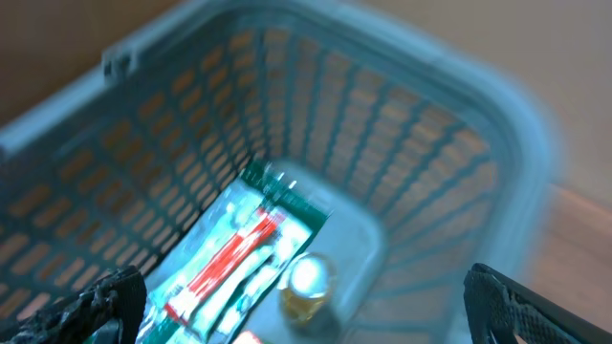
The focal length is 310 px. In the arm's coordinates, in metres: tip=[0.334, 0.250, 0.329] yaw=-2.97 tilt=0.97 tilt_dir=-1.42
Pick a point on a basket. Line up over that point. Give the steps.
Basket: pixel (300, 82)
Going straight down, the gripper lands at: (297, 329)
Error right in the picture ≈ -0.003 m
Error up in the picture ≈ 0.232 m
Picture right, in the arm's axes = (cos(yaw), sin(yaw)) = (cos(-2.97), sin(-2.97)) = (-0.985, -0.171)
Picture up, in the arm's axes = (-sin(yaw), cos(yaw)) = (0.171, -0.985)
Move = error right × picture right + error up × picture up = -0.003 × (-0.985, -0.171) + 0.232 × (0.171, -0.985) = (0.043, -0.228) m
Target = tip + move = (0.334, 0.250) + (0.043, -0.228) = (0.377, 0.022) m
Length of the move = √(0.043² + (-0.228)²) = 0.232 m
Lined up already (within 0.02 m)? 0.232 ≥ 0.02, so no
